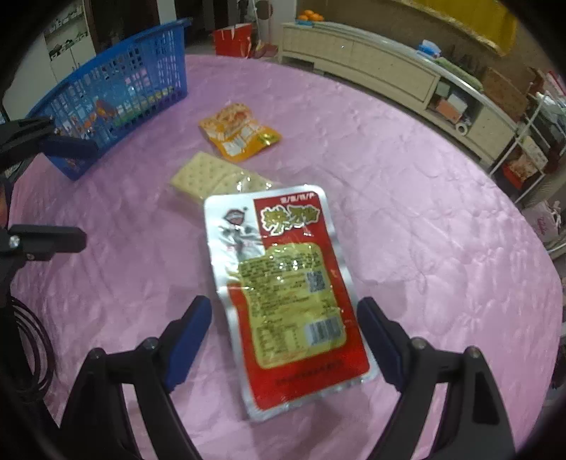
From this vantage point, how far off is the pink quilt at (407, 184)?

Approx. 18.0 cm

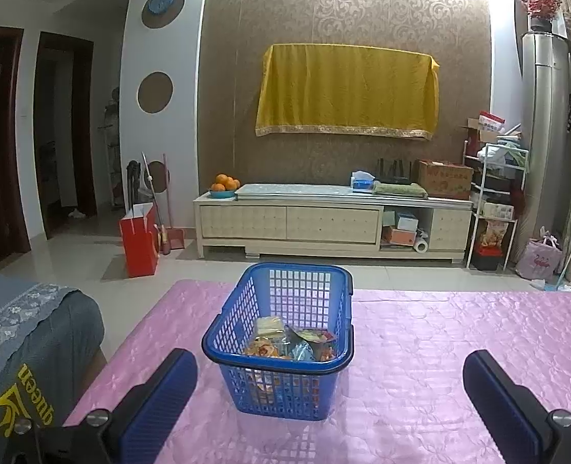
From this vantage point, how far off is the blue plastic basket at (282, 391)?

Approx. 34.7 cm

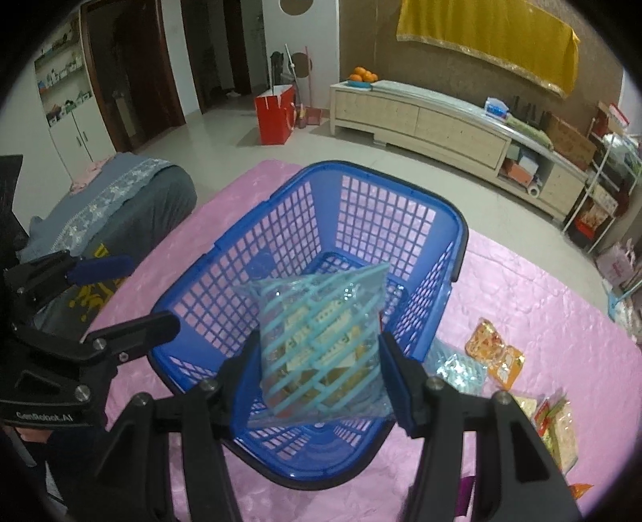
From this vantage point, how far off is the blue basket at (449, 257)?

Approx. 18.2 cm

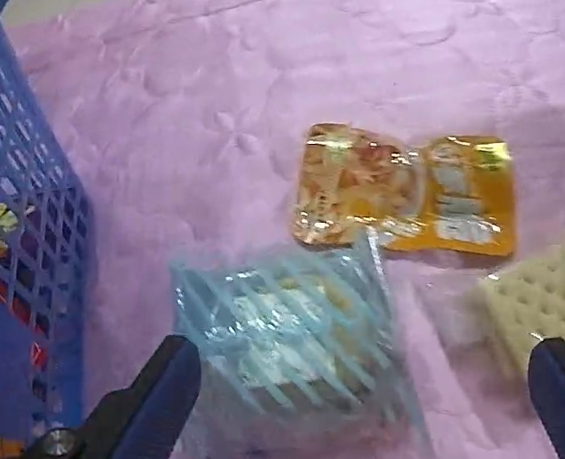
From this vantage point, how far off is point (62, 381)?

Approx. 16.7 cm

